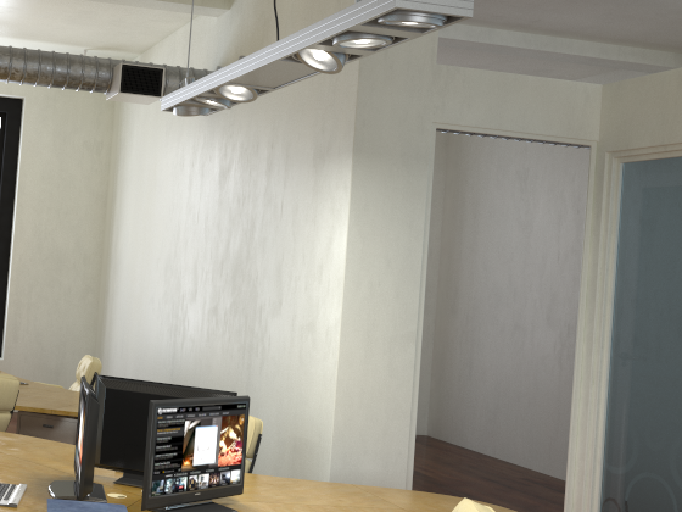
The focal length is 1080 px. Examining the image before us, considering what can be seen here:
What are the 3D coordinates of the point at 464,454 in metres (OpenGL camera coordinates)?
(1.43, -2.40, -14.03)

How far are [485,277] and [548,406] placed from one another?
6.55ft

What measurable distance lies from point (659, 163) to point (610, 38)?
384cm

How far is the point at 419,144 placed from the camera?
7.47 m

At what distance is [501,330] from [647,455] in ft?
21.7

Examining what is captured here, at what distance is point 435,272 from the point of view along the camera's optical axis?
15.5 m

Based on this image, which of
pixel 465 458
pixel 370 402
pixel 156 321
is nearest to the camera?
pixel 370 402

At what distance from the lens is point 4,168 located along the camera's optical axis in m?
13.1

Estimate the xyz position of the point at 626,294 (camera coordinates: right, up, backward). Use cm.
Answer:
(180, -25, -781)

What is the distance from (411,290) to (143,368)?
4.72 m

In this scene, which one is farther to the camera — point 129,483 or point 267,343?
point 267,343

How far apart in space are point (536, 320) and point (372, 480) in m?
6.53

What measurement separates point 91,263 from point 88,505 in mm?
9617

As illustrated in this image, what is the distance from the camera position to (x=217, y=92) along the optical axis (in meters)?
5.83

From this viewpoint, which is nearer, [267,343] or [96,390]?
[96,390]

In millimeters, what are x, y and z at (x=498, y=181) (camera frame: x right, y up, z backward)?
(1883, 939, -14417)

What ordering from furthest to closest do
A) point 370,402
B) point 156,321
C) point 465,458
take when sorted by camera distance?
point 465,458 > point 156,321 > point 370,402

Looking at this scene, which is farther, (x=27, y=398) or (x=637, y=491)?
(x=27, y=398)

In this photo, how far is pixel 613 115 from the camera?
7.93m

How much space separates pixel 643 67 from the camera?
1172 cm

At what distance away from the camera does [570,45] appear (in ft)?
36.8

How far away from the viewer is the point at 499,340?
556 inches

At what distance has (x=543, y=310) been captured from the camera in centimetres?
1341
